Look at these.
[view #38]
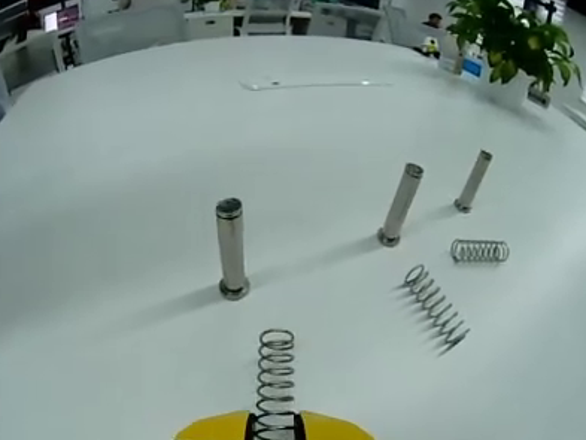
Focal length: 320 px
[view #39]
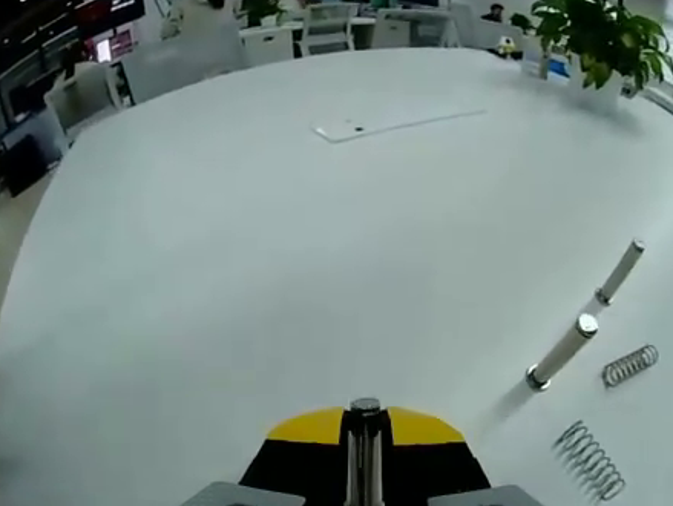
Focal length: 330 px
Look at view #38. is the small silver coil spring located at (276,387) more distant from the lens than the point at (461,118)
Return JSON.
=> {"answer": false}
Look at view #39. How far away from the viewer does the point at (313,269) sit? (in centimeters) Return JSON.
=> {"answer_cm": 22.9}
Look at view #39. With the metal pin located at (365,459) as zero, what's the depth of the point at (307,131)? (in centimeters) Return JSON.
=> {"answer_cm": 30.1}
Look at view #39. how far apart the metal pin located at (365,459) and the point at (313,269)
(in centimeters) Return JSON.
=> {"answer_cm": 14.2}
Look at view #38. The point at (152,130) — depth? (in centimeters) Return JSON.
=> {"answer_cm": 32.2}
